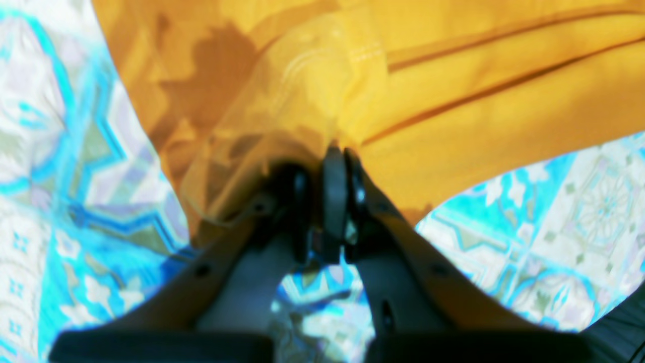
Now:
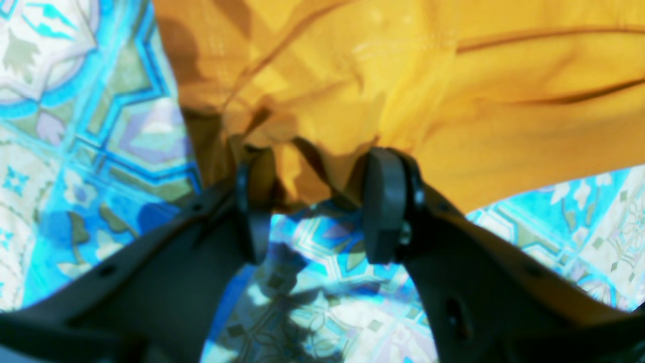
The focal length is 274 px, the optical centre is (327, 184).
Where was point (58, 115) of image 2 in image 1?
[45, 188]
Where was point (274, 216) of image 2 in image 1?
hidden
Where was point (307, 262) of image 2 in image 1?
hidden
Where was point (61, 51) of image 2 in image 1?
[40, 137]
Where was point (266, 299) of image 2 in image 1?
hidden
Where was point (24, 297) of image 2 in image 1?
[39, 336]
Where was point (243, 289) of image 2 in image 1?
hidden
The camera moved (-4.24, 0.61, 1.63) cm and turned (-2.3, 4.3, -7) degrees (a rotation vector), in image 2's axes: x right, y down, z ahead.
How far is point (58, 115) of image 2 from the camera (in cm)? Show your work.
Match in image 1: (45, 188)
Lens distortion: small
With the camera's turn undone = (45, 188) rotated by (2.3, -4.3, 7) degrees = (1, 138)
Parallax in x = 1 - 58 = -57 px
Pixels from centre = 1 - 327 = -326 px
Depth = (focal length · move right - pixels from centre · move ahead) / parallax = (274 · (-4.24) - (-326) · 1.63) / (-57) = (-1161.76 - (-531.38)) / (-57) = -630.38 / (-57) = 11.1 cm
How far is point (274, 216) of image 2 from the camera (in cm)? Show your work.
Match in image 1: hidden, so can't triangulate
Depth ≈ 13.0 cm
